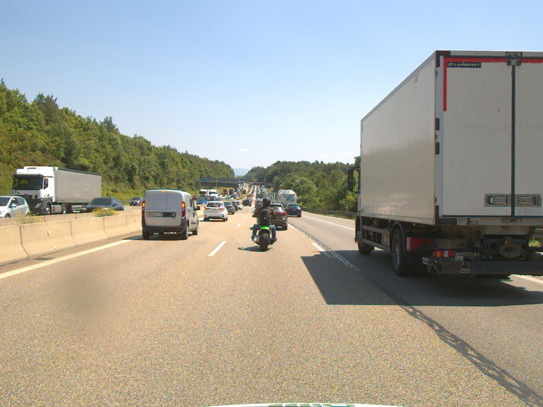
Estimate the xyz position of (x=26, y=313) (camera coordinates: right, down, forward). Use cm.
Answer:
(-331, 142, 749)

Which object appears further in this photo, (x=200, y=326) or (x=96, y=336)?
(x=200, y=326)

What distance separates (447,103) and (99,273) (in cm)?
764

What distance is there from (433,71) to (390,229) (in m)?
4.91

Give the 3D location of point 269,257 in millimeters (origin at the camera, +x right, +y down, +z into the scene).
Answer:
(-39, 1452, 15584)

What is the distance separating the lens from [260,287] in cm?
996

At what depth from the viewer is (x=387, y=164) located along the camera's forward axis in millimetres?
12880

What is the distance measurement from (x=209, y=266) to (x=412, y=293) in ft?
17.1

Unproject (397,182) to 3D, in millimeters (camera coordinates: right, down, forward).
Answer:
(2724, -425, 11766)

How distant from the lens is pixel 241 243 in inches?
819

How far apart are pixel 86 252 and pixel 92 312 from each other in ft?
29.6

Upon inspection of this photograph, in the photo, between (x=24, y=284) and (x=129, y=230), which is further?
(x=129, y=230)

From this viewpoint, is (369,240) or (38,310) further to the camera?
(369,240)

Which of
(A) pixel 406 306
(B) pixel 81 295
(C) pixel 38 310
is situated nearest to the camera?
(C) pixel 38 310

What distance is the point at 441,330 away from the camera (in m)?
6.74

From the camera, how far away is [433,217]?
30.1ft

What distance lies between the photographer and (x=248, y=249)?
58.7 ft

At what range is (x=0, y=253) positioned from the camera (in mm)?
12574

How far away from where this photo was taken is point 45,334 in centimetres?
637

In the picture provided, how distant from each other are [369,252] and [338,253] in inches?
58.8

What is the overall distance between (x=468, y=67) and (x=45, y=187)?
42130 millimetres

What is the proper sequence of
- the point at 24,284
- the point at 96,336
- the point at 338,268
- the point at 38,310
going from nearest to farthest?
the point at 96,336
the point at 38,310
the point at 24,284
the point at 338,268

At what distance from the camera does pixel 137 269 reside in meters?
12.5
